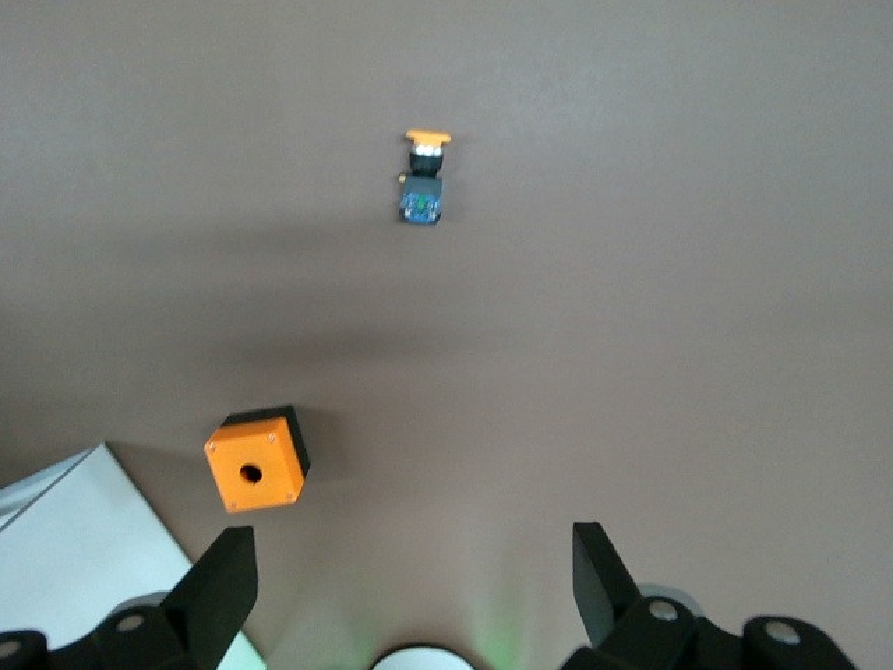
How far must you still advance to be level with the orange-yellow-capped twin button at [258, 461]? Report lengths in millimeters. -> 343 millimeters
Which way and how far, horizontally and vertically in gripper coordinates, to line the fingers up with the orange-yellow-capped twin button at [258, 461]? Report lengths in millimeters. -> 168 millimeters to the left and 99 millimeters down
